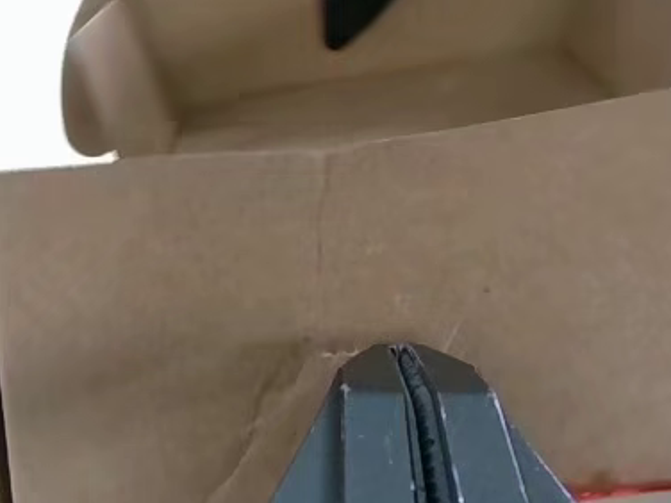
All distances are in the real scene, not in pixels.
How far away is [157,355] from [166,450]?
0.014 meters

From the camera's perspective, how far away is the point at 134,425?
10.3cm

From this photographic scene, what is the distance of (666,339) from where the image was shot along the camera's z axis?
104 millimetres

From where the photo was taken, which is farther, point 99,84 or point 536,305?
point 99,84

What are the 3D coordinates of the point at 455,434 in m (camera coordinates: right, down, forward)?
(0.012, 0.019, 0.071)

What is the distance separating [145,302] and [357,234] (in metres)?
0.033

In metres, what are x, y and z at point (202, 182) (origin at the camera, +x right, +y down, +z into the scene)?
(-0.020, -0.010, 0.107)

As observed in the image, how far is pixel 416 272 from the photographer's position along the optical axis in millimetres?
106

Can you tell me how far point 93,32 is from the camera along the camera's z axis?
24.5 cm

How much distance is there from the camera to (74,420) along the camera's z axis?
0.104m

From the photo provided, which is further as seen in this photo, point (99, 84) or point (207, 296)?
point (99, 84)

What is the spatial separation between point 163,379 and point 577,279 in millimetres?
63

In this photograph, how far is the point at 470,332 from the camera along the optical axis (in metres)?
0.104

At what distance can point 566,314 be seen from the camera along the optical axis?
10.4cm

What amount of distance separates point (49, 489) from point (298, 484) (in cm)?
6.0

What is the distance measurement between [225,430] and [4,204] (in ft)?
0.157

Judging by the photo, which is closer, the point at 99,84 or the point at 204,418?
the point at 204,418

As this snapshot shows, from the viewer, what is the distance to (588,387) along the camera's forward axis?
10.3cm

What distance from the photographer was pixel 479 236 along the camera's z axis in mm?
107

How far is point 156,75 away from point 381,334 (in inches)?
8.49

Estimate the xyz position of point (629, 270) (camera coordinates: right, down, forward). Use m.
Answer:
(0.044, 0.003, 0.105)
